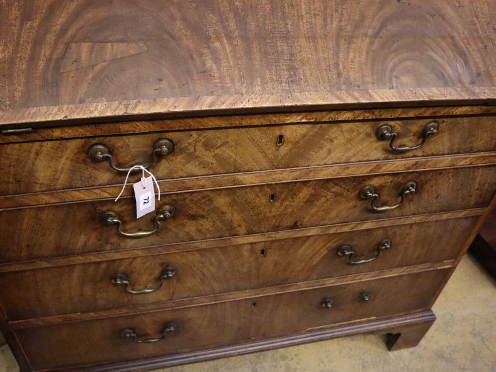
the top drawer at <219, 152> ↔ the bottom drawer at <225, 323> distance - 430 mm
the paper auction tag - width - 32 mm
approx. length of the bottom drawer at <225, 323> - 833 mm
farther from viewpoint the top drawer at <219, 152> vs the third drawer at <222, 270> - the third drawer
the second drawer at <223, 213> compared to the bottom drawer at <225, 323>, nearer - the second drawer
